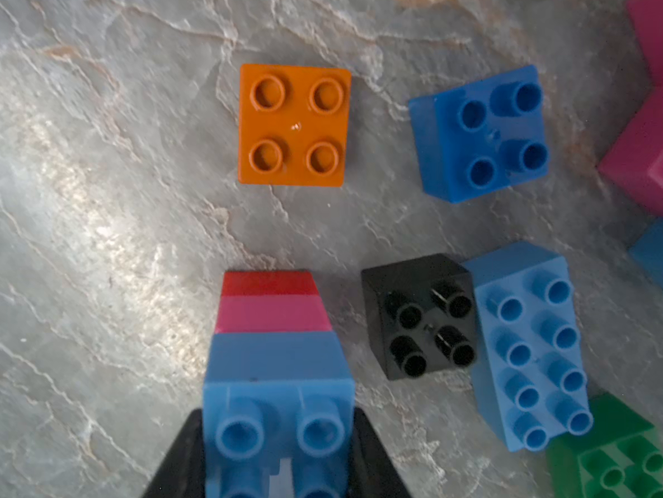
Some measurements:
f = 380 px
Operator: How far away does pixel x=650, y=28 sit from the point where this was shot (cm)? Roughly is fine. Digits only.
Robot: 14
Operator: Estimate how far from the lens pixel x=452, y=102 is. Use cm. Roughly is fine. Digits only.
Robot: 11
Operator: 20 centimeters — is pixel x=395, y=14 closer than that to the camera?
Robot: Yep.
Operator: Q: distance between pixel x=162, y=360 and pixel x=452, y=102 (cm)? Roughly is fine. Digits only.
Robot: 13
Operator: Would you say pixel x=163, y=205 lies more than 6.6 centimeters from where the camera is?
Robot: Yep.
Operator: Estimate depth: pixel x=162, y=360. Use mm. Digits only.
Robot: 136
